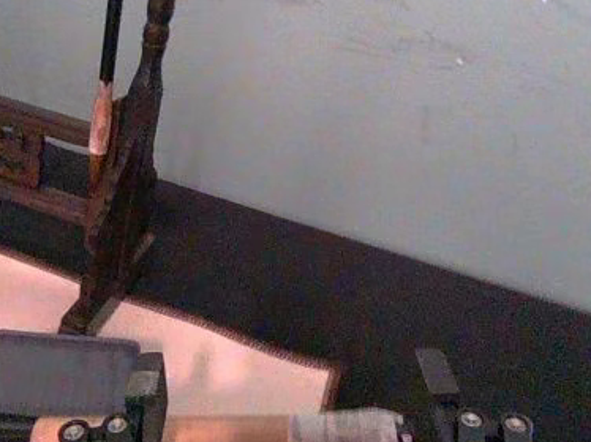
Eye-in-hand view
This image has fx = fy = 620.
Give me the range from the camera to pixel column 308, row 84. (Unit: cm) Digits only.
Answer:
45.0
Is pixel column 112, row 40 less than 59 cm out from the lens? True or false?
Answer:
true
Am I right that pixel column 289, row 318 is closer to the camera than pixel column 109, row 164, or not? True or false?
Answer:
false
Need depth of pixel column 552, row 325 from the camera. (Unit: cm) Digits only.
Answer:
45.3
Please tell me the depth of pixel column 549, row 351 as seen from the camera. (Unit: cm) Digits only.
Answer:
42.7
